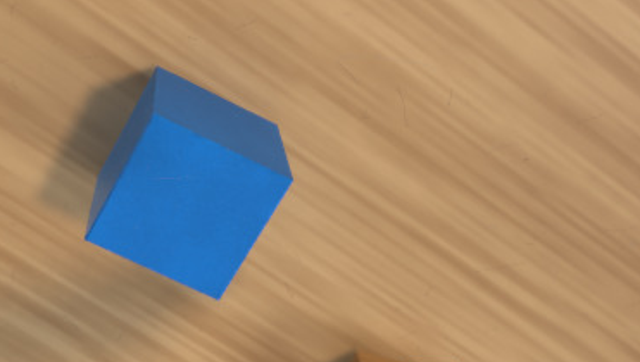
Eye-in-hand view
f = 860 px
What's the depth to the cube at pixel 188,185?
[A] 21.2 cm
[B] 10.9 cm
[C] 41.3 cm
A
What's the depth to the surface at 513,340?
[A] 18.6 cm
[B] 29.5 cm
B
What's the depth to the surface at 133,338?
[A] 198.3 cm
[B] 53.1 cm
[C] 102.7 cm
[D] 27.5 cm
D
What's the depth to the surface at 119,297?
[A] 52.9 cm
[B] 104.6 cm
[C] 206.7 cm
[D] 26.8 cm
D
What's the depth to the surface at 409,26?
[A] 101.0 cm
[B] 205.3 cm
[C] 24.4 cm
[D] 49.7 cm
C
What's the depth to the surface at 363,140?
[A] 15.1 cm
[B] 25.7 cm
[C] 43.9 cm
B
